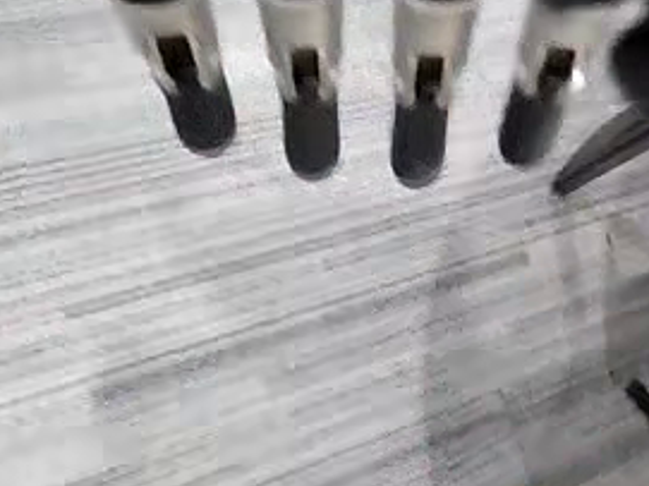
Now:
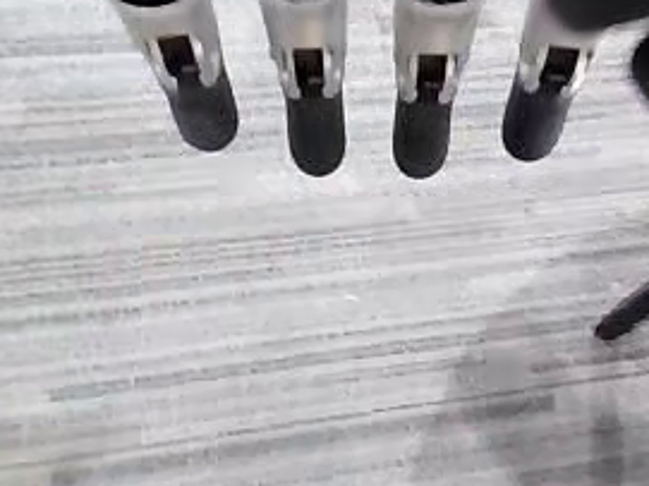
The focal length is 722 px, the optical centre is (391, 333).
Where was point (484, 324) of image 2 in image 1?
[464, 192]
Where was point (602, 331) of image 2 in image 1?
[558, 187]
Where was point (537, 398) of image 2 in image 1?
[514, 255]
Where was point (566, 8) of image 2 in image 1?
on the gripper
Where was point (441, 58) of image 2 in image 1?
on the gripper
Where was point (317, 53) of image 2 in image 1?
on the gripper
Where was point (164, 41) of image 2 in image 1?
on the gripper
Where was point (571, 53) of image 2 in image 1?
on the gripper
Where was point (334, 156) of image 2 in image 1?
on the gripper
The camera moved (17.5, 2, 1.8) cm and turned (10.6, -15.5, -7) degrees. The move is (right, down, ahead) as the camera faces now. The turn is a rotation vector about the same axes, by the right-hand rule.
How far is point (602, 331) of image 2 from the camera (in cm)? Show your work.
Same point in image 1: (558, 187)
Lens distortion: small
Corrected for the turn = (558, 187) rotated by (-10.6, 15.5, 7) degrees = (788, 351)
Shift in x = 788 − 602 = 186 px
Pixels from centre = 788 − 391 = 397 px
Depth = (focal length × move right − pixels from centre × move ahead) ÷ shift = (722 × 17.5 − 397 × 1.8) ÷ 186 = (12635 − 714.6) ÷ 186 = 11920.4 ÷ 186 = 64.1 cm
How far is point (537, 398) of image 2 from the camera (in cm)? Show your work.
Same point in image 1: (514, 255)
Lens distortion: small
Corrected for the turn = (514, 255) rotated by (-10.6, 15.5, 7) degrees = (731, 418)
Shift in x = 731 − 537 = 194 px
Pixels from centre = 731 − 391 = 340 px
Depth = (focal length × move right − pixels from centre × move ahead) ÷ shift = (722 × 17.5 − 340 × 1.8) ÷ 194 = (12635 − 612) ÷ 194 = 12023 ÷ 194 = 62.0 cm
